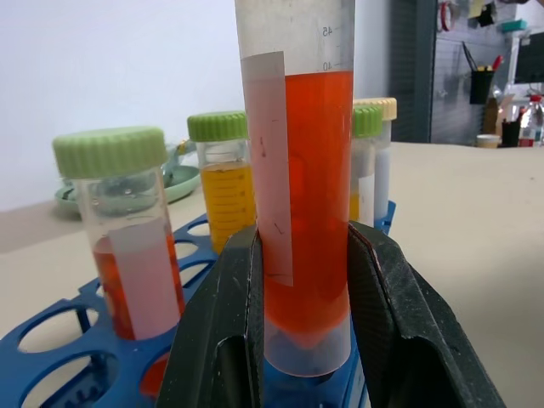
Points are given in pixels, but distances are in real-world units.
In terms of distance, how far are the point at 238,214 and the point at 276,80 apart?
11.0cm

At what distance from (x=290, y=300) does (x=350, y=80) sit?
0.195 feet

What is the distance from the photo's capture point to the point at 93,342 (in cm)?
12.3

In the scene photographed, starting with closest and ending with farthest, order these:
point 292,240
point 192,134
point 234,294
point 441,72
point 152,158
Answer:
point 234,294 < point 292,240 < point 152,158 < point 192,134 < point 441,72

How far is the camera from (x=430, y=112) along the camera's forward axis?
108.6 centimetres

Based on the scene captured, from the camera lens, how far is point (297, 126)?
78mm

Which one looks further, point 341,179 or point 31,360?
point 31,360

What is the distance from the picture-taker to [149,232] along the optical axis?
4.46 inches

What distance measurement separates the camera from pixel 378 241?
82 millimetres

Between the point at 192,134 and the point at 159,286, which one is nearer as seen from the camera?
the point at 159,286

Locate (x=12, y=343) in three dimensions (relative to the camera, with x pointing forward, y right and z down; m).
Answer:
(0.126, -0.099, 0.052)

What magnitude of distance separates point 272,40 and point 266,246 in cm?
5.1

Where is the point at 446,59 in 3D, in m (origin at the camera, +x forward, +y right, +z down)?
(1.097, 0.575, -0.486)

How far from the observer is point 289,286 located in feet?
0.30

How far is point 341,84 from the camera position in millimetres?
78

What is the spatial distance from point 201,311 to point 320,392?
0.06 meters

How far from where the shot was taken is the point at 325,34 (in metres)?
0.07
